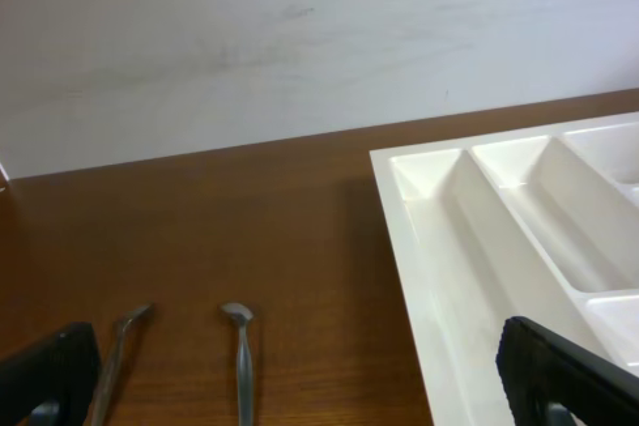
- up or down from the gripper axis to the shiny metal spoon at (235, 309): down
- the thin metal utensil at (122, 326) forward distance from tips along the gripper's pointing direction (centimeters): 19.0
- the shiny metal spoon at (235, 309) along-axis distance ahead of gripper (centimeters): 19.0
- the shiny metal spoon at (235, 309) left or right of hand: left
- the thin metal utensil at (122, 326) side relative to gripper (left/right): left
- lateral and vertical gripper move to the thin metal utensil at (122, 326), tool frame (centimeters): left by 14.6, then down by 17.7
